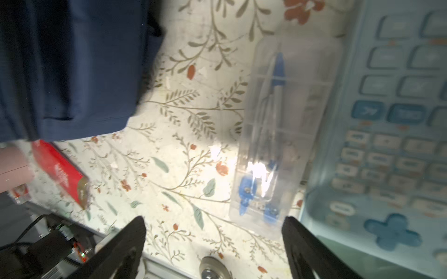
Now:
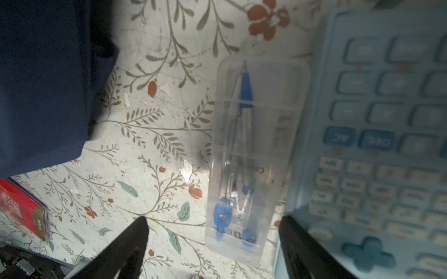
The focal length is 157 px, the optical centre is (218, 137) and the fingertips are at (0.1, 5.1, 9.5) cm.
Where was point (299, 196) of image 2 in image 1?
[324, 171]
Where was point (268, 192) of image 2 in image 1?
[293, 170]
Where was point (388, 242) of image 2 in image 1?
[414, 219]
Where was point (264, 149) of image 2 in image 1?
[292, 125]
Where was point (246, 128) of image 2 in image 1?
[276, 105]
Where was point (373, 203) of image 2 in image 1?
[399, 177]
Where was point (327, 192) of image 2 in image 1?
[352, 166]
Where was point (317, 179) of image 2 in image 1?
[343, 153]
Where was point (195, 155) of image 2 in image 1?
[224, 133]
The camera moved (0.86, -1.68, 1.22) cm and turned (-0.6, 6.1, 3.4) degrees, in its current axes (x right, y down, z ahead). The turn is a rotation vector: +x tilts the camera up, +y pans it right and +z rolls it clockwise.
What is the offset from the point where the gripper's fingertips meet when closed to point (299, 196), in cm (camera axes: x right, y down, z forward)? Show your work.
In image 1: (324, 171)
Lens distortion: small
Without the rotation = (324, 171) rotated by (0.6, -6.1, -3.4) degrees = (303, 162)
Shift in y = 162 − 196 = -34 px
Pixels from centre = 162 − 137 = 25 px
Depth = (focal length × move down − pixels from centre × move ahead) ÷ shift = (157 × (-1.68) − 25 × 1.22) ÷ (-34) = (-263.76 − 30.5) ÷ (-34) = -294.26 ÷ (-34) = 8.7 cm
Right of the camera ≈ 4.5 cm
Down from the camera ≈ 3.1 cm
Offset = (right, down, depth) − fingertips = (4.5, 3.1, 8.7) − (0.1, 5.1, 9.5) = (4.4, -2.0, -0.8) cm
Is that point where the fingertips would close? no
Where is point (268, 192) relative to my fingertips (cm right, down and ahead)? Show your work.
In image 1: (293, 170)
Lens distortion: small
Without the rotation = (293, 170) rotated by (0.6, -6.1, -3.4) degrees = (275, 163)
Shift in y = 163 − 192 = -29 px
Pixels from centre = 163 − 137 = 26 px
Depth = (focal length × move down − pixels from centre × move ahead) ÷ shift = (157 × (-1.68) − 26 × 1.22) ÷ (-29) = (-263.76 − 31.72) ÷ (-29) = -295.48 ÷ (-29) = 10.2 cm
Right of the camera ≈ 3.3 cm
Down from the camera ≈ 3.4 cm
Offset = (right, down, depth) − fingertips = (3.3, 3.4, 10.2) − (0.1, 5.1, 9.5) = (3.2, -1.7, 0.7) cm
Is that point where the fingertips would close? maybe
